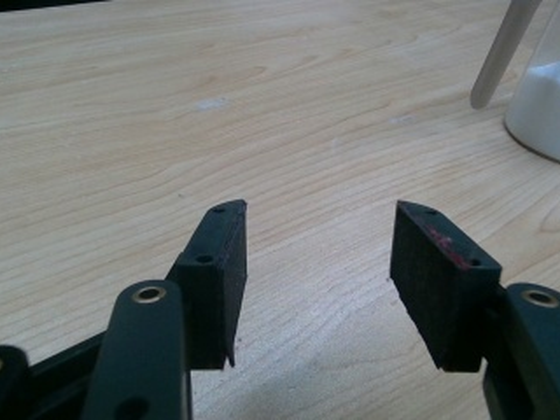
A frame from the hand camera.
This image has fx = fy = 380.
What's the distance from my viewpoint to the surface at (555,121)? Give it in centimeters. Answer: 20.6 cm
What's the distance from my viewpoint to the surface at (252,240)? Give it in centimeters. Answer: 16.8 cm
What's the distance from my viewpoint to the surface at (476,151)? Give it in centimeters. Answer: 22.3 cm
